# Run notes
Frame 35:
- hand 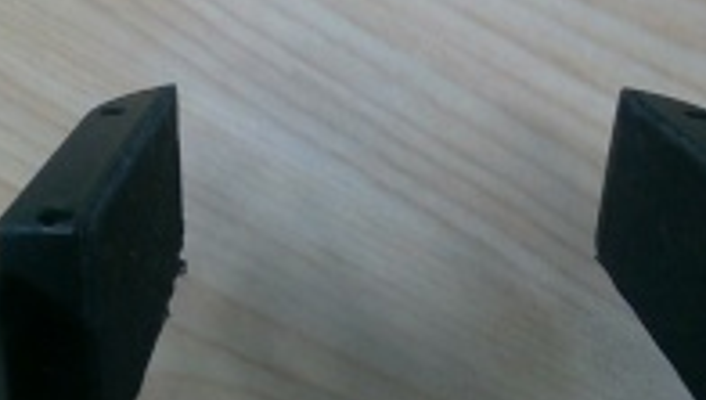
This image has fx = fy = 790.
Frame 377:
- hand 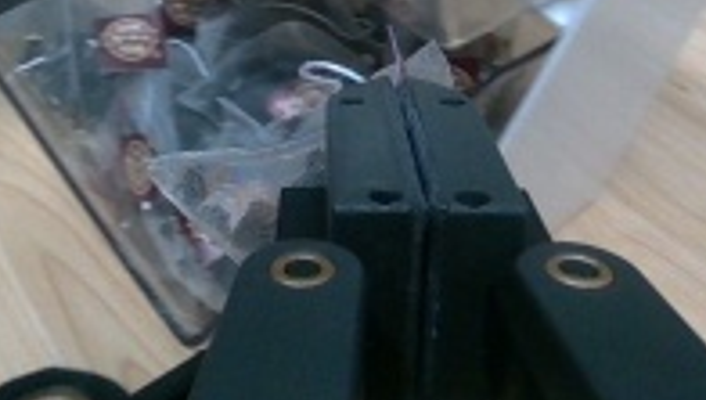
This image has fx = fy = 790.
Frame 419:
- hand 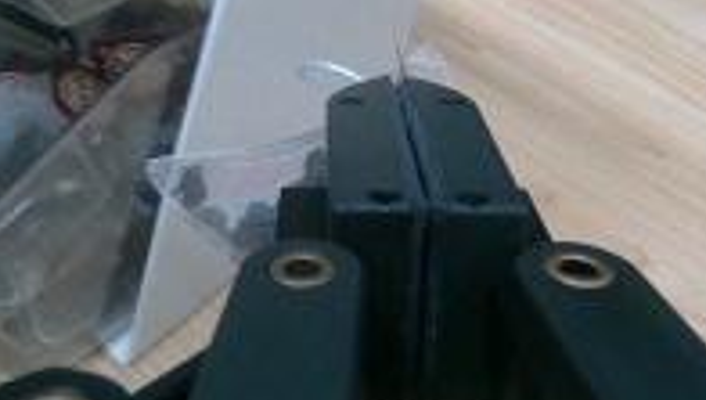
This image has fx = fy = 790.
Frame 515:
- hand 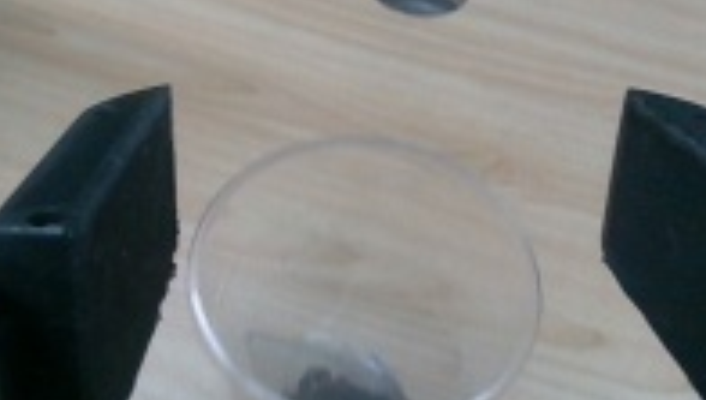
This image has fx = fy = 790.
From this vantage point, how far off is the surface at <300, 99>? 32.2 cm.
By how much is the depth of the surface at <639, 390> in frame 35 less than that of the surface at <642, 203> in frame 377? 20.8 cm.
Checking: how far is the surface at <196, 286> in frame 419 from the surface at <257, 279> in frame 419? 18.6 cm.
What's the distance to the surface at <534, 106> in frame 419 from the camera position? 36.1 cm.
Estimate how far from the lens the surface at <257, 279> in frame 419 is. 7.2 cm.
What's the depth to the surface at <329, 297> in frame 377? 7.1 cm.
